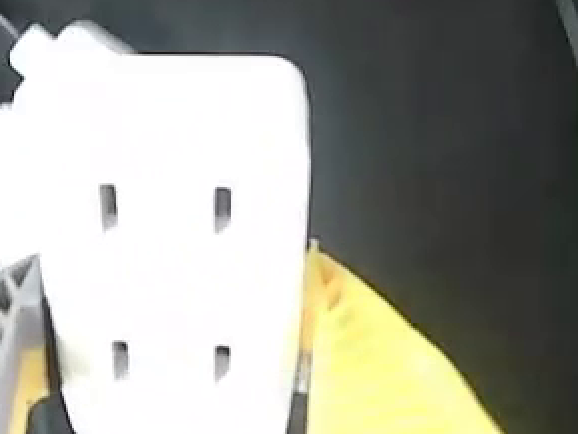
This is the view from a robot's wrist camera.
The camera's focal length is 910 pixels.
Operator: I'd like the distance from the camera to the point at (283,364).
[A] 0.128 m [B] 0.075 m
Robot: A
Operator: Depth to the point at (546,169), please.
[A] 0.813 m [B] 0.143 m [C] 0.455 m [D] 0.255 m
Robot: D
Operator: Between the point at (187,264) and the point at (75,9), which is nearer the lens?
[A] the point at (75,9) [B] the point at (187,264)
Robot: B
